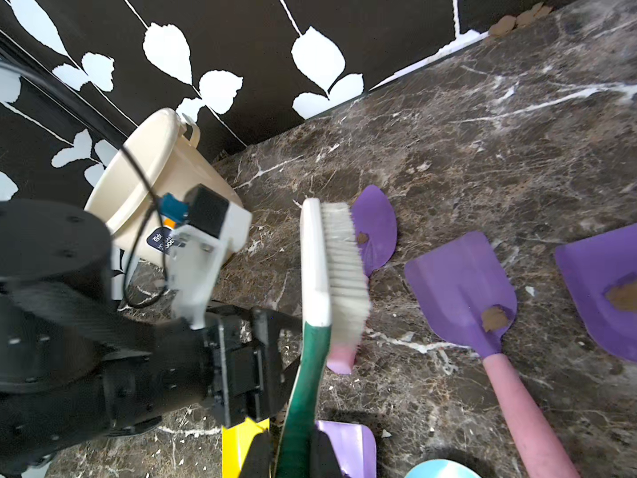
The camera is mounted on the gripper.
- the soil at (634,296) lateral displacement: 22.7 cm right
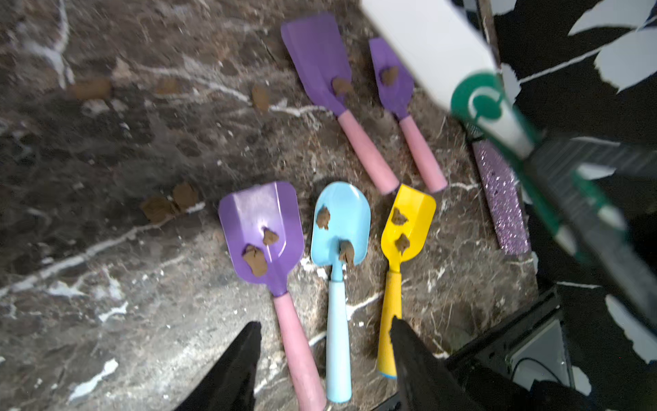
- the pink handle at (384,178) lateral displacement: 7.1 cm right
